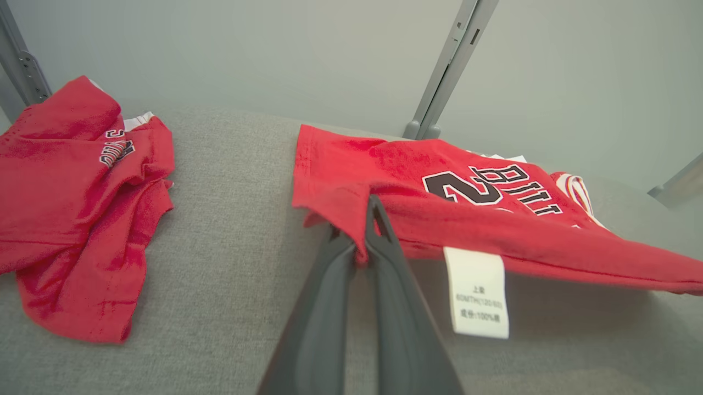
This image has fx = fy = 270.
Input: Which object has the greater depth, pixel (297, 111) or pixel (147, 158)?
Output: Pixel (297, 111)
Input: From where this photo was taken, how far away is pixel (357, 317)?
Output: ~194 millimeters
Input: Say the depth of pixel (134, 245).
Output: ~181 millimeters
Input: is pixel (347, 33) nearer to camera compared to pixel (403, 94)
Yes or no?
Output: Yes
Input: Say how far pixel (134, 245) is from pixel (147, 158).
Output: ~80 millimeters
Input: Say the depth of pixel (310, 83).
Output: ~682 millimeters
